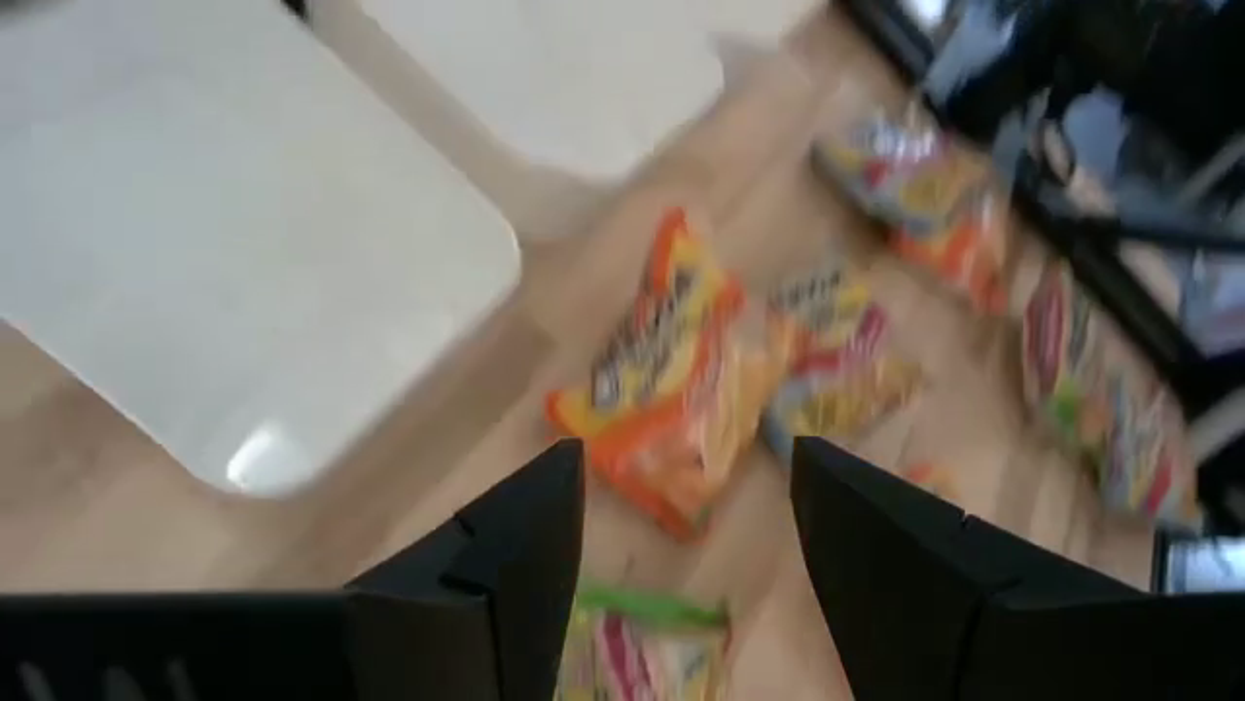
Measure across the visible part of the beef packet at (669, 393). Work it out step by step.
Actual span ≈ 12.4 cm
Edge pixels: (611, 484), (739, 287)
Span in the image = √((739 − 611)² + (484 − 287)²) = 235 px
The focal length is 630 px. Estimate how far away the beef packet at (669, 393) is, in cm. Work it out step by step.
Depth = focal length × actual span / span in the image = 630 × 12.4 / 235 = 33.2 cm
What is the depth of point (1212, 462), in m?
0.69
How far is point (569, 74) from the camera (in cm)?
30.1
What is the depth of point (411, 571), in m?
0.06
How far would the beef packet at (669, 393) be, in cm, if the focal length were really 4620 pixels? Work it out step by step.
Depth = focal length × actual span / span in the image = 4620 × 12.4 / 235 = 243.8 cm
